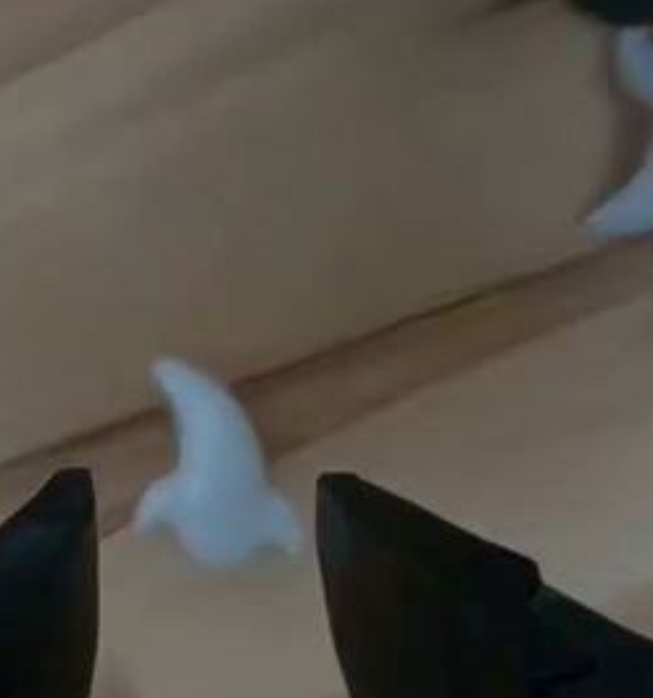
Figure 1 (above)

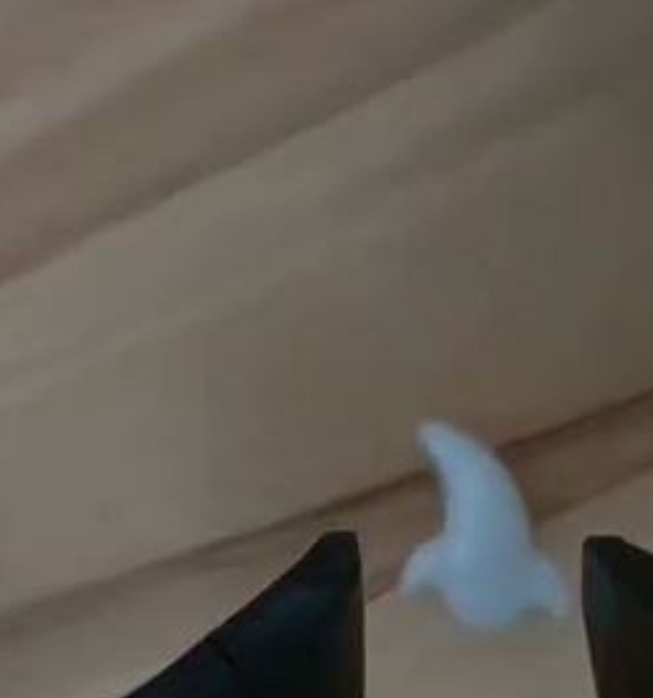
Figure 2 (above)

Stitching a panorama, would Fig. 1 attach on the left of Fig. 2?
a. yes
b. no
b.
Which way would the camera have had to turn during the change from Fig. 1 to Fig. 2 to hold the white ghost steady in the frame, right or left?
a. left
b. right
b.
